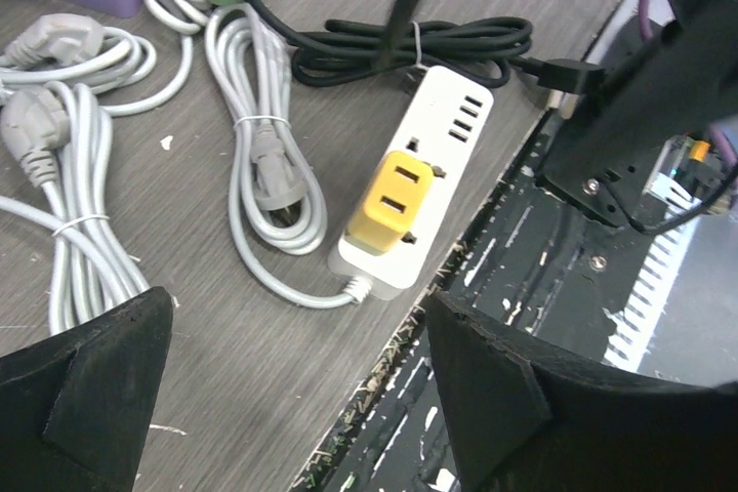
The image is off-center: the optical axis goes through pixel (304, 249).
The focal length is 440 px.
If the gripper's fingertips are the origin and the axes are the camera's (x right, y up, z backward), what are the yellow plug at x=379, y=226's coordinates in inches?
(1.5, 1.1, -2.5)
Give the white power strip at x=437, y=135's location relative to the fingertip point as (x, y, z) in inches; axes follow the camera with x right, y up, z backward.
(3.4, 3.5, -5.2)
